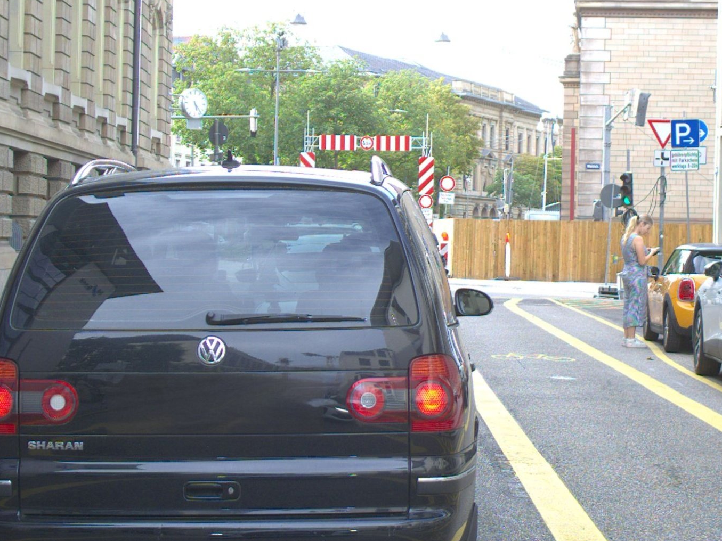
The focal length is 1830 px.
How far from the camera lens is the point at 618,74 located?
64.1 m

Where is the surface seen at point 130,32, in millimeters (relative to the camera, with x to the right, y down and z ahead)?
(-5503, -5655, 43640)

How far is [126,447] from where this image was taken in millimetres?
5869

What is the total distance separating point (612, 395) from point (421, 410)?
1140 cm

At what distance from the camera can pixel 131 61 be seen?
144 ft

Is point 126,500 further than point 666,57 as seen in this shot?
No

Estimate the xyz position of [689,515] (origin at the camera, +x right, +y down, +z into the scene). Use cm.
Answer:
(178, 132, 987)

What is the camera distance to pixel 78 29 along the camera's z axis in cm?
3662

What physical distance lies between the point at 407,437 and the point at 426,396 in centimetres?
14

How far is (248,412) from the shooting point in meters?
5.84

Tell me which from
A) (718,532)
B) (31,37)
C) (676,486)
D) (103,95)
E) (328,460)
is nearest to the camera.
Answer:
(328,460)

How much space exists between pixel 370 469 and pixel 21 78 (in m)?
26.1

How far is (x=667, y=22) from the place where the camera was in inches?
2517

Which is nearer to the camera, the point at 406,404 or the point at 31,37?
the point at 406,404

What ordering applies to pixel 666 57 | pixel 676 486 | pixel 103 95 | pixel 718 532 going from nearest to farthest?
pixel 718 532 → pixel 676 486 → pixel 103 95 → pixel 666 57

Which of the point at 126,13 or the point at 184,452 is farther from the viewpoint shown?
the point at 126,13

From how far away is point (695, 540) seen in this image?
9118 millimetres

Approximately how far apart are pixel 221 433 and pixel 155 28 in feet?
138

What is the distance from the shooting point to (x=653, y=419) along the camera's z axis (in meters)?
15.0

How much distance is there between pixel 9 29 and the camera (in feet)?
97.8

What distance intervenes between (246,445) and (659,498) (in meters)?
5.11

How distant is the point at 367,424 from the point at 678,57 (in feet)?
196

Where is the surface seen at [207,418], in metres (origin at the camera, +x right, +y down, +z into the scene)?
(-0.49, 0.47, 5.85)
